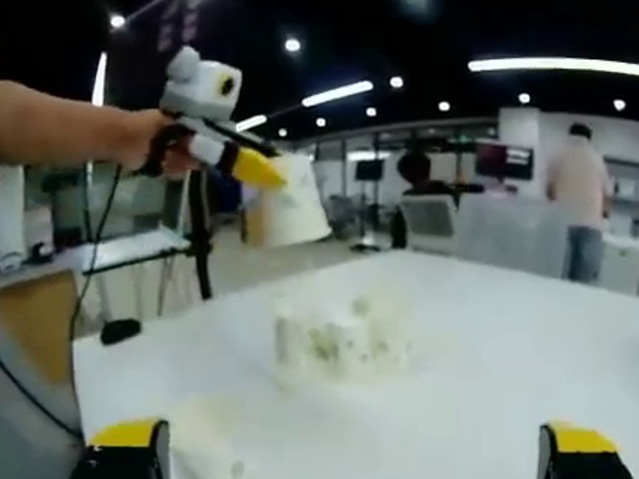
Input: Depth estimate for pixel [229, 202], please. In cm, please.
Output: 607 cm
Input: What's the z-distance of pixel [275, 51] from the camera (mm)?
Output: 3559 mm
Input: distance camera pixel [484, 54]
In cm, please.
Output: 313 cm
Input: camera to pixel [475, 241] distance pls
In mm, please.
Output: 1111 mm
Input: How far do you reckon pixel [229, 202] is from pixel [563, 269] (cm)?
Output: 585 cm
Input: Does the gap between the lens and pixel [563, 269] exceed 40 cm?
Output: Yes
